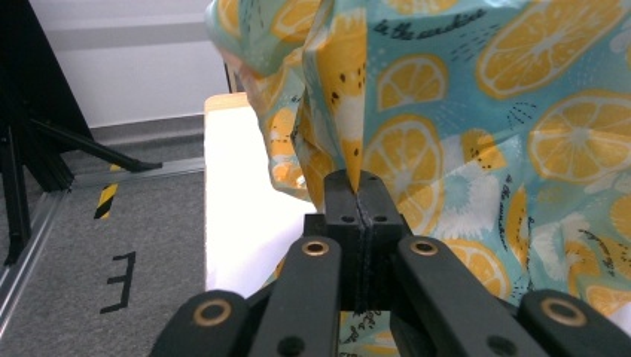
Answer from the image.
Compared with the floor located at column 97, row 246, is pixel column 591, row 69 closer to the camera?
(A) Yes
(B) No
=> (A) Yes
I'd like the distance from the camera to pixel column 113, row 232.
(A) 210.9 centimetres
(B) 110.7 centimetres
(C) 30.5 centimetres
(D) 58.1 centimetres
=> (B) 110.7 centimetres
Would you say pixel column 155, row 203 lies more than 70 centimetres from where the camera is?
(A) No
(B) Yes
=> (B) Yes
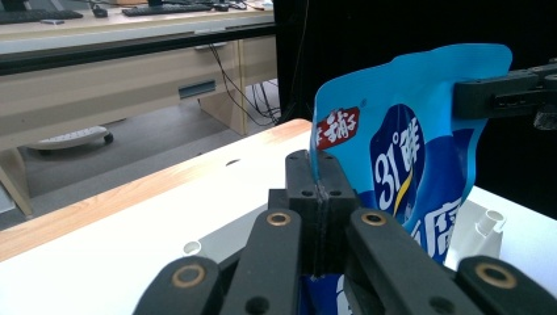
Compared with pixel column 36, row 232, is pixel column 88, row 42 closer to the camera?
(A) No
(B) Yes
=> (A) No
I'd like the distance from the camera to pixel column 189, row 180.
(A) 21.9 centimetres
(B) 33.8 centimetres
(C) 52.1 centimetres
(D) 80.3 centimetres
=> (C) 52.1 centimetres
Would you say pixel column 160, row 92 lies more than 70 centimetres from where the camera is?
(A) No
(B) Yes
=> (B) Yes
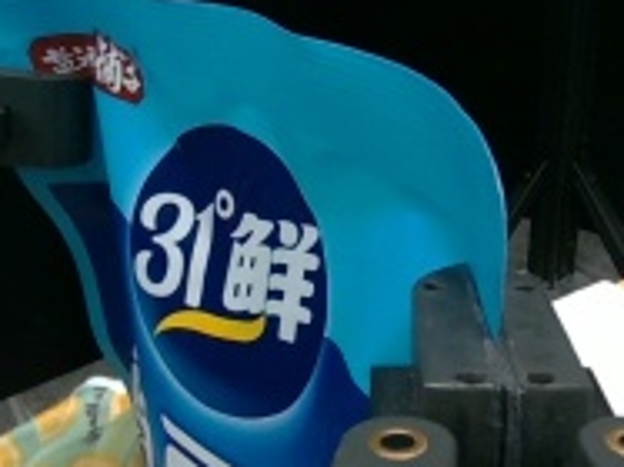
Compared with pixel column 455, row 31, is pixel column 158, row 98 closer to the camera?
(A) Yes
(B) No
=> (A) Yes
I'd like the distance from the camera to pixel column 435, row 78.
(A) 664.1 centimetres
(B) 397.8 centimetres
(C) 238.3 centimetres
(D) 142.7 centimetres
=> (D) 142.7 centimetres
Would you say pixel column 28, row 398 lies more than 80 centimetres from where the camera is?
(A) Yes
(B) No
=> (A) Yes
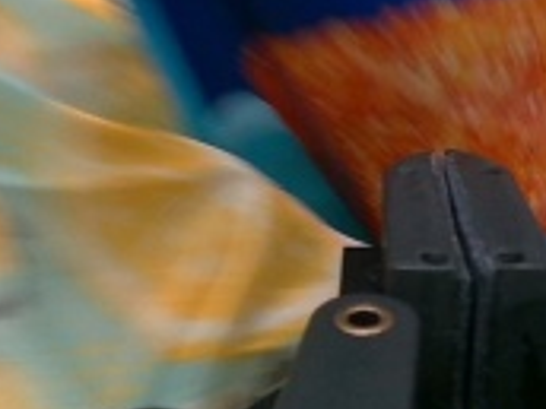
Compared with pixel column 395, row 90, is pixel column 452, row 378 closer to the camera?
(A) No
(B) Yes
=> (B) Yes
I'd like the distance from the camera to pixel column 487, row 7.
(A) 6.7 centimetres
(B) 11.8 centimetres
=> (B) 11.8 centimetres
Would you say pixel column 490, row 115 lies more than 20 centimetres from where the camera is?
(A) No
(B) Yes
=> (A) No
